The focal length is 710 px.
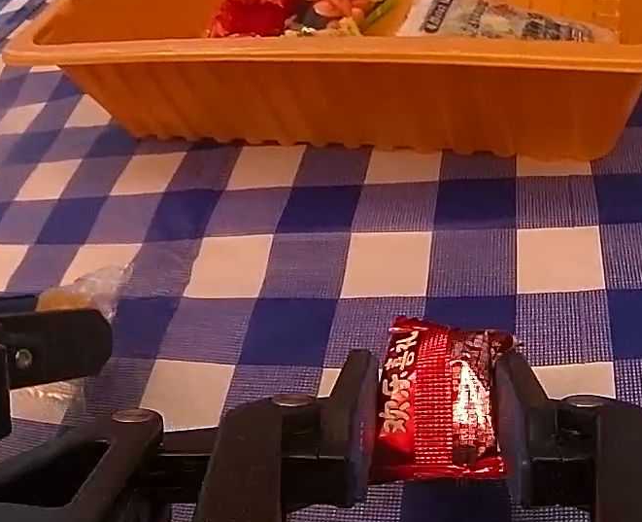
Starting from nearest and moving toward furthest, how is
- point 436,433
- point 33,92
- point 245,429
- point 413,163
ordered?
1. point 245,429
2. point 436,433
3. point 413,163
4. point 33,92

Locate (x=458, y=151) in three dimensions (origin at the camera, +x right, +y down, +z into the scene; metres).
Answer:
(0.051, -0.041, 0.264)

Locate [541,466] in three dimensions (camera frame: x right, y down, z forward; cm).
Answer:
(2.8, 2.7, 8.9)

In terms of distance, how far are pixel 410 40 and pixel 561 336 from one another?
99 millimetres

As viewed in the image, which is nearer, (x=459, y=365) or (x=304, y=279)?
(x=459, y=365)

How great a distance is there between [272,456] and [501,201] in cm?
17.9

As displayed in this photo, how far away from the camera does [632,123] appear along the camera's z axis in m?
0.254

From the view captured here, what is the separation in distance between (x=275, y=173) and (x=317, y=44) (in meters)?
0.072

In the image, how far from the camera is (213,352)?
22.7 centimetres

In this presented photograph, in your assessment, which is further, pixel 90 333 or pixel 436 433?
pixel 90 333

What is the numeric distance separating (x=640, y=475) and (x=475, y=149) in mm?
201

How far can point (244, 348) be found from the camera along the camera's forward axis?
0.225 metres

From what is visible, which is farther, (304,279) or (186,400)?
(304,279)

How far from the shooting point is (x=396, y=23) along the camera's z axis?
0.338 m

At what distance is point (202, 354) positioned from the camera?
22.7cm

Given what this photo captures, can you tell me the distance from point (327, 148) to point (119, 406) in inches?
5.15

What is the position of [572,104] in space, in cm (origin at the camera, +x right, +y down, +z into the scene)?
(8.0, -5.0, 21.9)

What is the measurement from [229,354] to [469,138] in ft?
0.372

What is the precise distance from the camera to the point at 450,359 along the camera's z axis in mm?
141

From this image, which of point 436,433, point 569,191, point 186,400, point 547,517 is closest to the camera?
point 436,433

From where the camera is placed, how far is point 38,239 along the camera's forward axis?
290 mm

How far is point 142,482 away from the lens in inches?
3.35

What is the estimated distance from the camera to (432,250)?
0.235 metres
